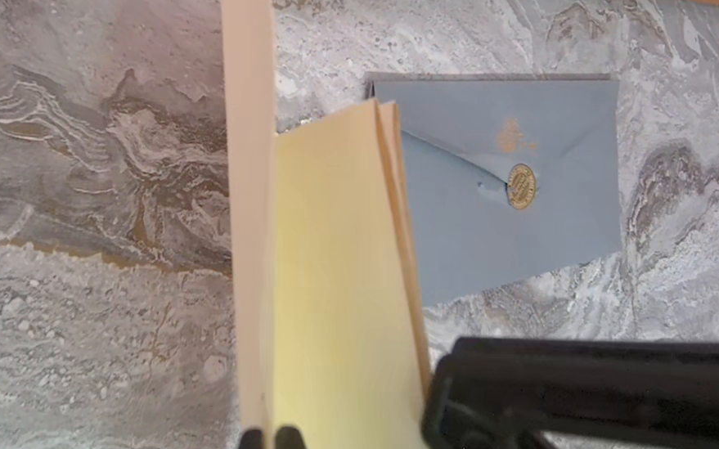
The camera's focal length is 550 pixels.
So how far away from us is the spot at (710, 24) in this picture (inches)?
around 19.6 in
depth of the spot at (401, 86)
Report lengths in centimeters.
around 27.3 cm
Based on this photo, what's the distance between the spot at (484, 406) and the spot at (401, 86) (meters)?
around 0.195 m
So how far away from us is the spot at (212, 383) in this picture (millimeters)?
around 227 mm
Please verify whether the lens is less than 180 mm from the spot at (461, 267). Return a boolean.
false
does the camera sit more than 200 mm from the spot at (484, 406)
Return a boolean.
false
